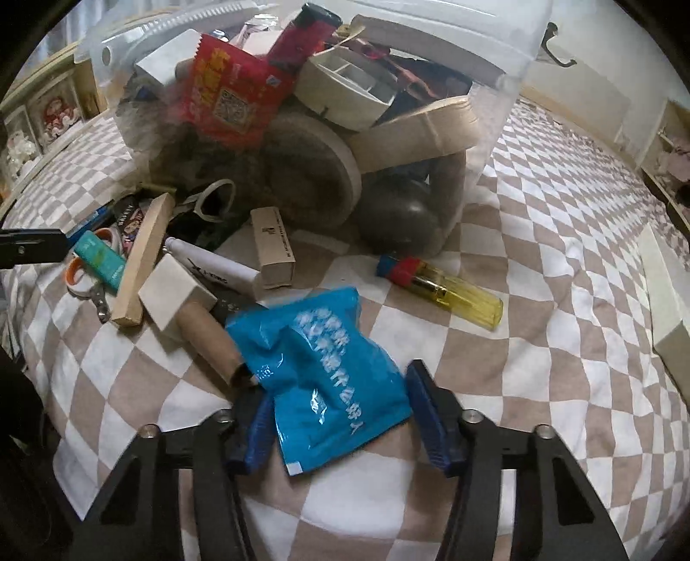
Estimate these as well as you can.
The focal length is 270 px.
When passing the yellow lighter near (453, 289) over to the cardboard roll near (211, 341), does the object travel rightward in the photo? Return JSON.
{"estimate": "no"}
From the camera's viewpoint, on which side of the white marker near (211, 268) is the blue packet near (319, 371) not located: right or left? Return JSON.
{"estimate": "left"}
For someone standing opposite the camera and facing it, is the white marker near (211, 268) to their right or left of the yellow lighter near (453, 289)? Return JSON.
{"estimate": "right"}
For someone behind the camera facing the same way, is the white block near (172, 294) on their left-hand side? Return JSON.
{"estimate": "yes"}
